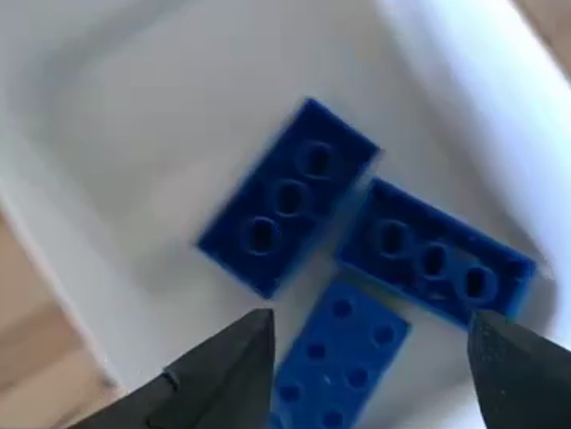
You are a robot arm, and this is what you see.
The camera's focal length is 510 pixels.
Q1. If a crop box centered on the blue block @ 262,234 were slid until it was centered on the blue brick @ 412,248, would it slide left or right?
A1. right

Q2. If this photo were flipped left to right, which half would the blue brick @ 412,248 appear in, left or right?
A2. left

